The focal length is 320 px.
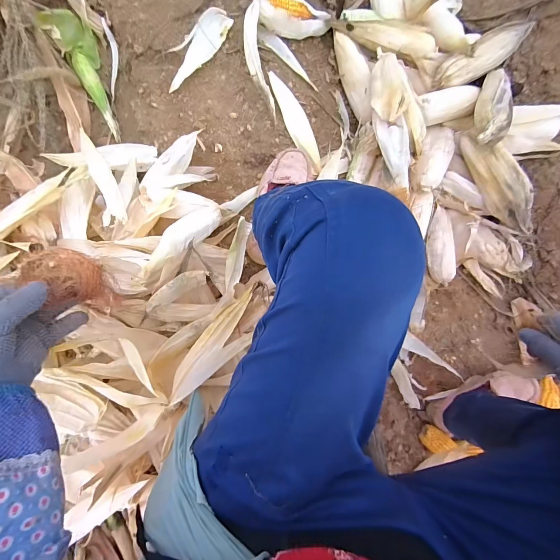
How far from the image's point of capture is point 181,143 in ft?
1.852

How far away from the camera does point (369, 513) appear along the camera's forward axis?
11.79 inches

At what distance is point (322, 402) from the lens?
0.800 feet

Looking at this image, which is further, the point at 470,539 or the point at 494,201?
the point at 494,201

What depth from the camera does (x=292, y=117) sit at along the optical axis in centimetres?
66.5

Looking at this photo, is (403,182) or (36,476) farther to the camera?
(403,182)

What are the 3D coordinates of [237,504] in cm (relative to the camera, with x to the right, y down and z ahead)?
(-3.6, 19.1, 26.9)

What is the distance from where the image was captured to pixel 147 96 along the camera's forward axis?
666 millimetres

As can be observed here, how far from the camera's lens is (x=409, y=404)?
2.279 feet

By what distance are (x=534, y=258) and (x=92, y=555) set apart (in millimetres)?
1127

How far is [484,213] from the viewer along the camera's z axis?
2.137 ft

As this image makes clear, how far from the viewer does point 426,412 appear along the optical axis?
0.708 metres

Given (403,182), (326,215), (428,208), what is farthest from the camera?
(428,208)

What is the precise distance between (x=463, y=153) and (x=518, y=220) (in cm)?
17.8

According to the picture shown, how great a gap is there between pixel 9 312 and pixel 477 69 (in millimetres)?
891

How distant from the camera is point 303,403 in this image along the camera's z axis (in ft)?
0.794

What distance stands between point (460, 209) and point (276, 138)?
1.374ft

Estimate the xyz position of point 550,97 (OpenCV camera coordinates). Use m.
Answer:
(0.586, -0.395, 0.685)

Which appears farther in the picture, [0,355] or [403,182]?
[403,182]

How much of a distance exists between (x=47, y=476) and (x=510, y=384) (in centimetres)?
80.9

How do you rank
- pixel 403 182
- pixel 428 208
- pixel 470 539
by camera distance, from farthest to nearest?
pixel 428 208, pixel 403 182, pixel 470 539

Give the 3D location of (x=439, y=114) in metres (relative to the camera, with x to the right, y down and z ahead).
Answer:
(0.325, -0.339, 0.646)

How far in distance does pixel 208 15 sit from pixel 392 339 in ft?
2.400
